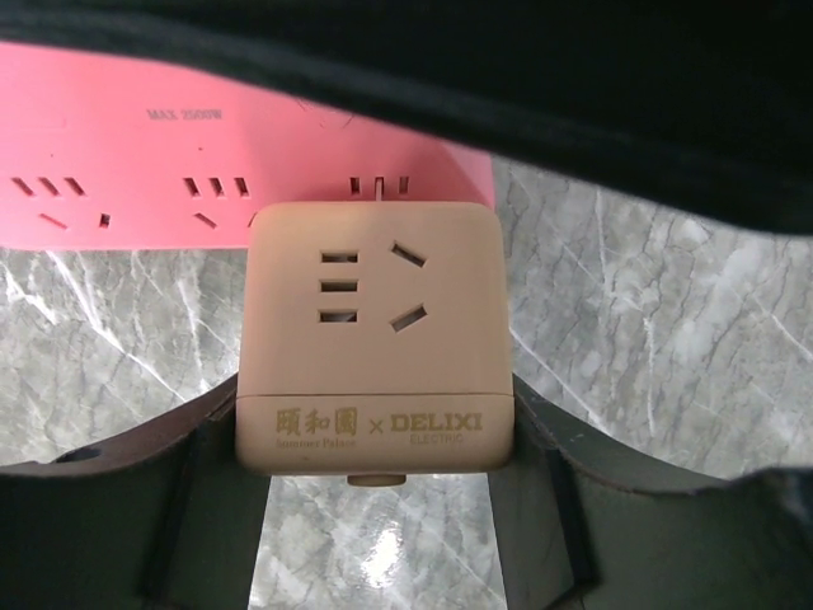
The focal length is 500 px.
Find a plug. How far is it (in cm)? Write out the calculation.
Pixel: (374, 380)
Edges: (374, 202), (374, 484)
Size in the image = 484 - 202 = 282 px
Actual size: about 5.9 cm
Depth = focal length * actual size / size in the image = 500 * 5.9 / 282 = 10.5 cm
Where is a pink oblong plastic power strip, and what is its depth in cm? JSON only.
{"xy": [128, 153], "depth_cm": 10.9}
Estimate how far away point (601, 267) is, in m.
0.179
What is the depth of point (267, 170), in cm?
11.7
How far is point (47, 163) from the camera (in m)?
0.109
